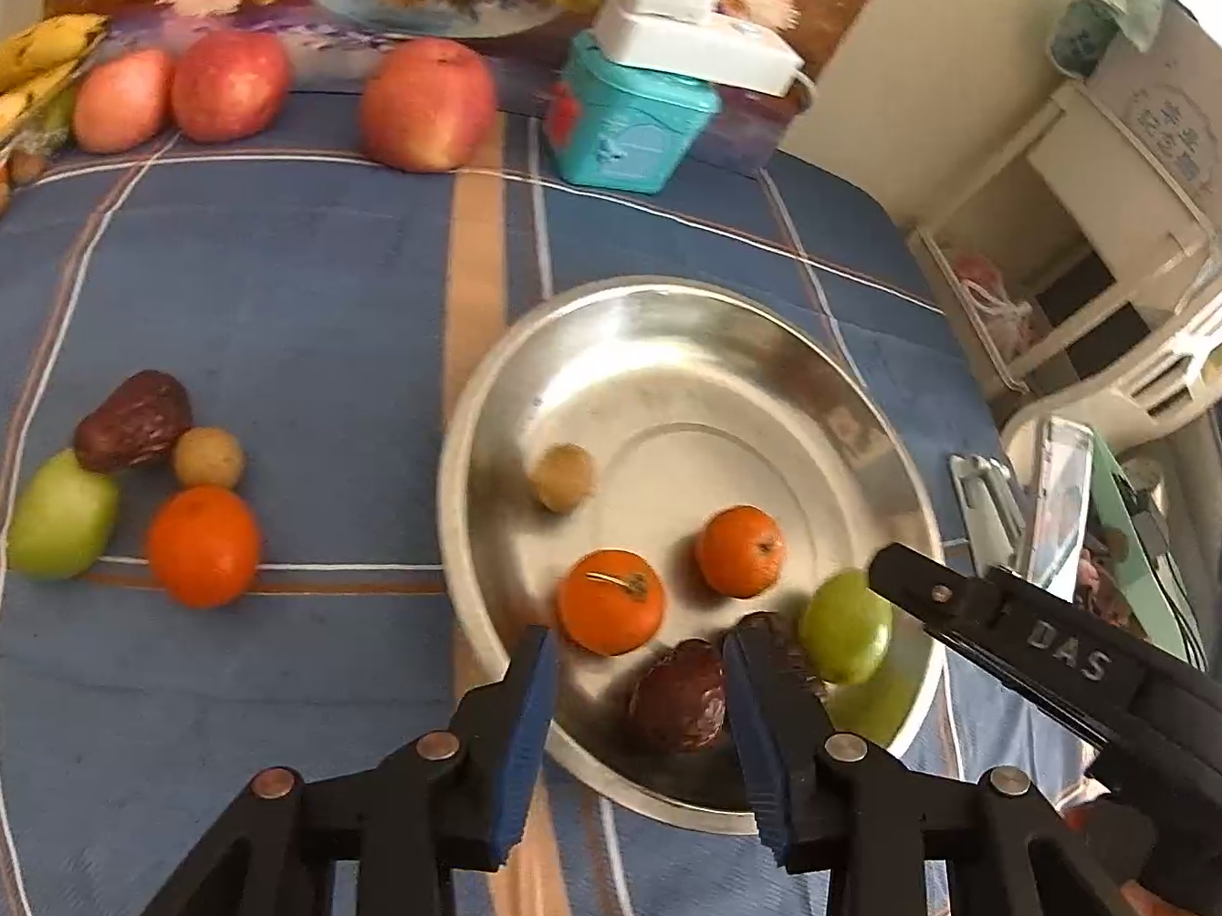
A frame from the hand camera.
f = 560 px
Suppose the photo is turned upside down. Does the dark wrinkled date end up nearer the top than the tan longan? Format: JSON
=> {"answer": "yes"}
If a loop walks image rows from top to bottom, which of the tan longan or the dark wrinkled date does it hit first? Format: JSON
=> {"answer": "the tan longan"}
